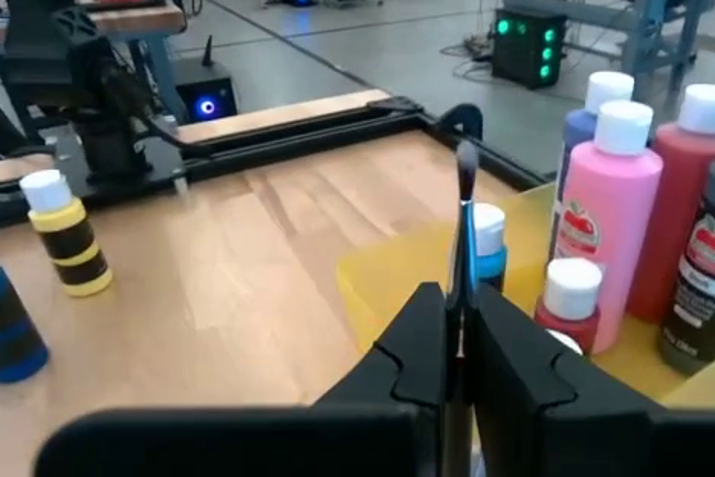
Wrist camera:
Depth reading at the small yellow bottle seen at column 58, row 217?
0.359 metres

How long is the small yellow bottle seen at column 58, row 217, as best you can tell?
0.102 metres

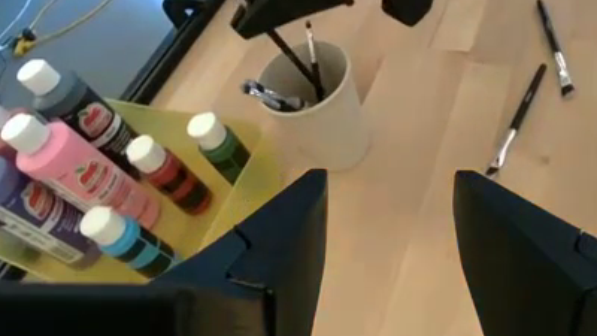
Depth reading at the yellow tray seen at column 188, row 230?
0.471 metres

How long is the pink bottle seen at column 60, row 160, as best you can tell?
0.160 metres

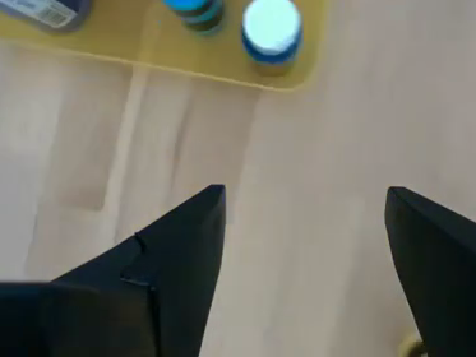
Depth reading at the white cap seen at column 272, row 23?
0.201 metres

